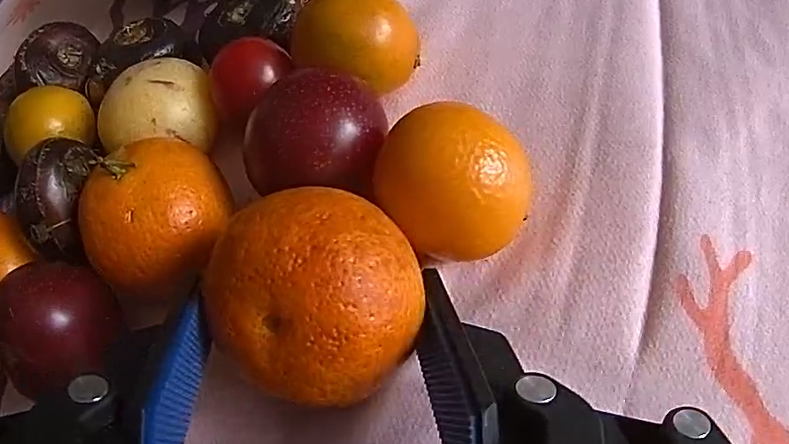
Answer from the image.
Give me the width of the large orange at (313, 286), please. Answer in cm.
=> Approximately 4.3 cm
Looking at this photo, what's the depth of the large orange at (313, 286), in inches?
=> Approximately 3.7 in
